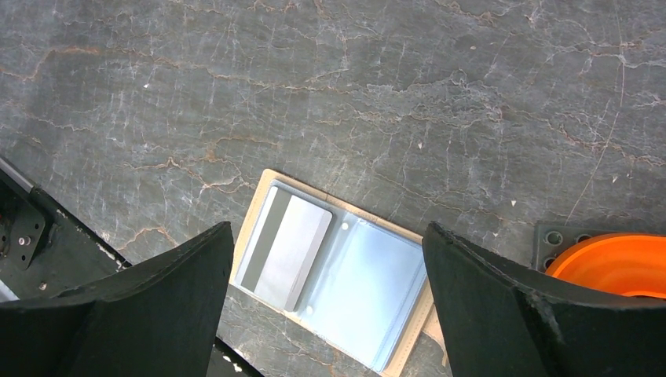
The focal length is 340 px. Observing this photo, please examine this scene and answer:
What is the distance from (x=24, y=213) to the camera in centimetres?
37.1

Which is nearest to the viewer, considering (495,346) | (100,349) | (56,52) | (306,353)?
(100,349)

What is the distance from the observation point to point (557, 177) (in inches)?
8.46

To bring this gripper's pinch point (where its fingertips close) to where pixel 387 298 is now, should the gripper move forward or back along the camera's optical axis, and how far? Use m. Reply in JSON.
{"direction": "forward", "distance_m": 0.088}

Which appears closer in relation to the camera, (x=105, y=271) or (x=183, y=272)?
(x=183, y=272)

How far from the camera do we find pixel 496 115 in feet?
0.746

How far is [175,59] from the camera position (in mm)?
319

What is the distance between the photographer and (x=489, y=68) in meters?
0.230

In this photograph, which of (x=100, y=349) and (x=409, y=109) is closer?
(x=100, y=349)

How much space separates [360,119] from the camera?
258 millimetres

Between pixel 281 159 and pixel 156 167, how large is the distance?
0.437 feet

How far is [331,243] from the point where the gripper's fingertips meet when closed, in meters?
0.113

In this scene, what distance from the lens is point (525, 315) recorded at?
0.232 ft

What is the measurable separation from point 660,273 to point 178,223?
1.123ft

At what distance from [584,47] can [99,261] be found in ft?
1.471

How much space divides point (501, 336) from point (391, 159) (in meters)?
0.178

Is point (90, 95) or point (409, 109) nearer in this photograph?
point (409, 109)

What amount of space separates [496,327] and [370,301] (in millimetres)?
164

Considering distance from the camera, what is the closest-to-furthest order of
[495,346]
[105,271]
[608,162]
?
[495,346] < [608,162] < [105,271]

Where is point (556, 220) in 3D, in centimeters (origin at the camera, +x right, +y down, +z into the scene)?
(14.3, 1.9, 21.4)

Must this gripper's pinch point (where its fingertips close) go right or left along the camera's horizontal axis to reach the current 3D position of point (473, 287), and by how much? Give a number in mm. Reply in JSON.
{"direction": "right", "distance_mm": 42}

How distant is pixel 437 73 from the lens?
0.241 metres

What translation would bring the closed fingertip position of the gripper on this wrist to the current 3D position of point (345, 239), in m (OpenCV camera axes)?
(0.012, 0.020, 0.105)

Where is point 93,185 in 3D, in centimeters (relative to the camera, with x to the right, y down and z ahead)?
(-24.7, -0.4, 35.0)

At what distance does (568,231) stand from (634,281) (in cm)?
3.9

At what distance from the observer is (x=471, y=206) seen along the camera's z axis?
231 mm

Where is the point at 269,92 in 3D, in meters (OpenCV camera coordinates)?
(-0.052, -0.082, 0.285)
